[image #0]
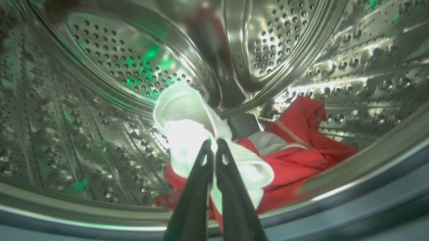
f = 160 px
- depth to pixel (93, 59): 28.9 cm.
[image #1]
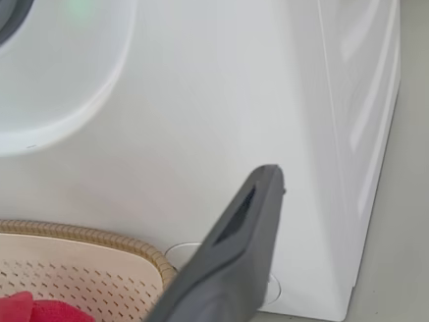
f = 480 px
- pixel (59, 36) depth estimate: 35.1 cm.
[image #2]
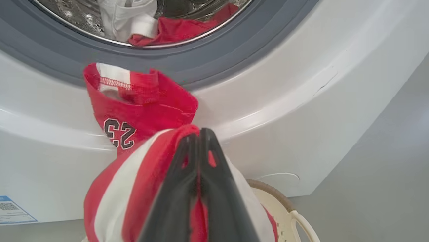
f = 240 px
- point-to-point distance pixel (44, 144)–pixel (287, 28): 28.4 cm.
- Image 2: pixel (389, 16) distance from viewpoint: 22.6 cm.
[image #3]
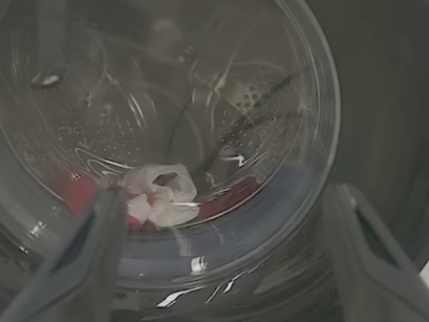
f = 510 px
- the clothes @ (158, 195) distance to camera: 52.3 cm.
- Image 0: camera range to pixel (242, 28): 29.4 cm.
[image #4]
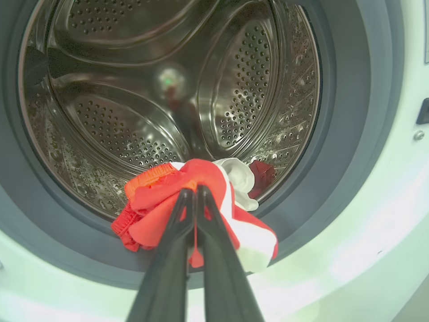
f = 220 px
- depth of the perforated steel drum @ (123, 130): 49.0 cm.
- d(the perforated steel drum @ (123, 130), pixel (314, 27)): 42.3 cm.
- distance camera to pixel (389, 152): 19.8 cm.
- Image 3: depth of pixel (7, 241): 42.0 cm.
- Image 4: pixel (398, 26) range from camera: 14.7 cm.
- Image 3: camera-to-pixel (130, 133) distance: 48.2 cm.
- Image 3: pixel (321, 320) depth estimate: 41.3 cm.
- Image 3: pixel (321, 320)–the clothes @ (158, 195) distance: 20.3 cm.
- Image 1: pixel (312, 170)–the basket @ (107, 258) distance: 23.1 cm.
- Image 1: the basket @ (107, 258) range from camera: 47.6 cm.
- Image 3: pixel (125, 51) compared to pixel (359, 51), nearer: Pixel (359, 51).
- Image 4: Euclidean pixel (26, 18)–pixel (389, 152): 30.9 cm.
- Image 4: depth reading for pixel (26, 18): 14.7 cm.
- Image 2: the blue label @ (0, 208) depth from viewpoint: 34.3 cm.
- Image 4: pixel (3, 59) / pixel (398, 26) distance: 26.5 cm.
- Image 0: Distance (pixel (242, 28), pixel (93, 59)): 27.6 cm.
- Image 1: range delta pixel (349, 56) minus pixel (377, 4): -9.7 cm.
